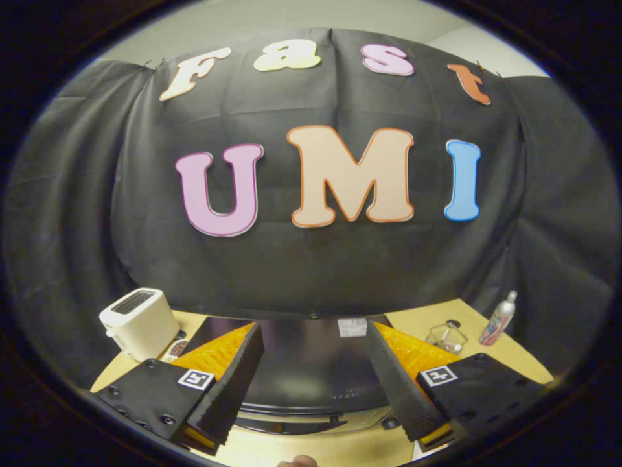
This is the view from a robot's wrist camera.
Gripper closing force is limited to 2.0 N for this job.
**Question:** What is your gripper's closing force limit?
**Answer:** 2.0 N

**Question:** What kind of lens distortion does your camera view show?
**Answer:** Fisheye, with dark rounded edges

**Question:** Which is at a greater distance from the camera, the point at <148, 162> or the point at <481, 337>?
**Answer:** That would be the point at <148, 162>.

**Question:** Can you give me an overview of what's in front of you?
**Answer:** I see a table with a white toaster on the left, and a small clear container and a bottle on the right. Behind it hangs a black curtain with colourful letters spelling "Fast UMI". My two gripper fingers reach in from the bottom of the view.

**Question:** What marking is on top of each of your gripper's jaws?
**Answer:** A black and white square tag

